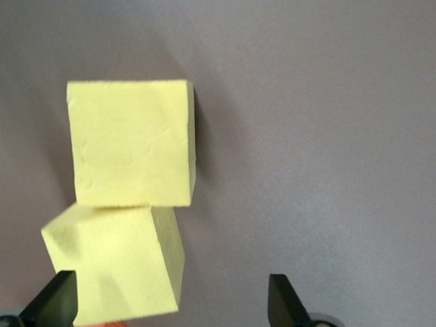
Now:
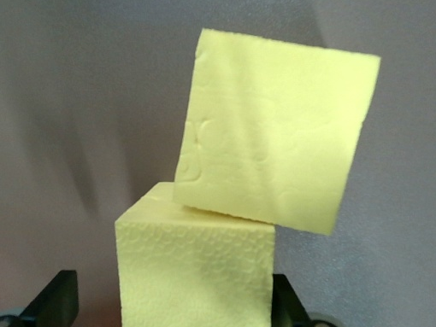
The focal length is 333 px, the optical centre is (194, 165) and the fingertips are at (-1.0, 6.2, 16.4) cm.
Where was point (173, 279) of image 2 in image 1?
[92, 261]
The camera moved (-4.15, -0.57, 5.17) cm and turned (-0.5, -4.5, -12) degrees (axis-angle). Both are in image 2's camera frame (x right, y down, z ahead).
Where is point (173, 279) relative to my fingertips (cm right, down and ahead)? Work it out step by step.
Same point in image 1: (92, 261)
Lens distortion: small
Corrected for the turn = (92, 261) rotated by (0.5, 4.5, 12) degrees = (103, 236)
Shift in x = 103 - 173 = -70 px
Pixels from centre = 103 - 194 = -91 px
Depth = (focal length × move right - pixels from centre × move ahead) / shift = (333 × (-4.15) - (-91) × 5.17) / (-70) = (-1381.95 - (-470.47)) / (-70) = -911.48 / (-70) = 13.0 cm
Right of the camera = (x - centre x) × depth / focal length = (173 - 194) × 13.0 / 333 = -0.8 cm
Down from the camera = (y - centre y) × depth / focal length = (279 - 165) × 13.0 / 333 = 4.5 cm
From the fingertips = (right, down, depth) - fingertips = (-0.8, 4.5, 13.0) - (-1.0, 6.2, 16.4) = (0.2, -1.7, -3.4) cm
Is that point where the fingertips would close? no
